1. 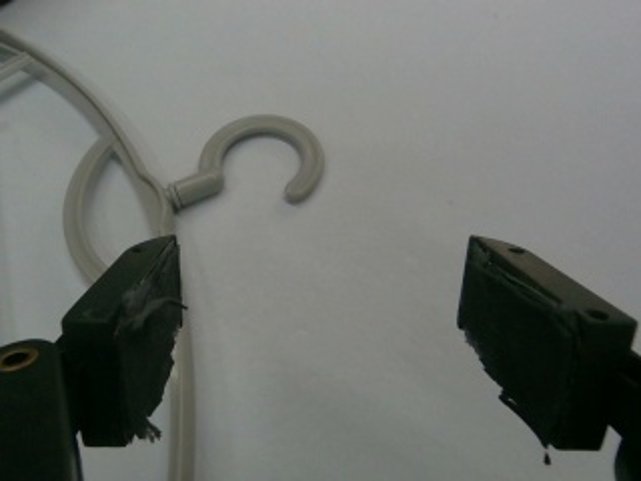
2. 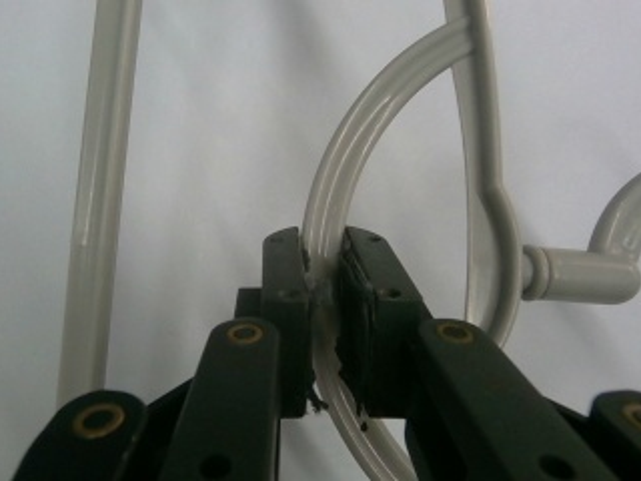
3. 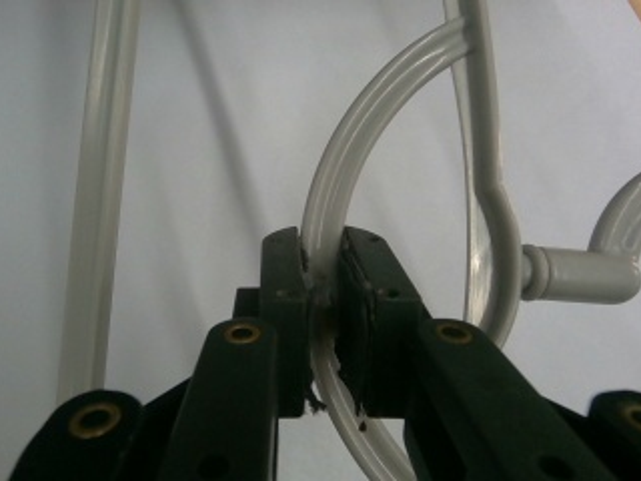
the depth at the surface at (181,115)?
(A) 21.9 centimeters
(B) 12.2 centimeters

A

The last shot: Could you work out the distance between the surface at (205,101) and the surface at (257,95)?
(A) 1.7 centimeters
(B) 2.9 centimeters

B

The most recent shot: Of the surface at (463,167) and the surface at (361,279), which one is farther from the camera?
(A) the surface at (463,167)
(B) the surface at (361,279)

A

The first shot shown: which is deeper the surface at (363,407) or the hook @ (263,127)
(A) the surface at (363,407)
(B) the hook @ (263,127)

B

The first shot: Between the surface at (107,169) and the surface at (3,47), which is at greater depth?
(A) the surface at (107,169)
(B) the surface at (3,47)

B

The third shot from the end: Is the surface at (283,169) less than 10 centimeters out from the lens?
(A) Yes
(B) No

B

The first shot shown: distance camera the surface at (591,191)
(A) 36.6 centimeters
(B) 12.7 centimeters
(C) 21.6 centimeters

C

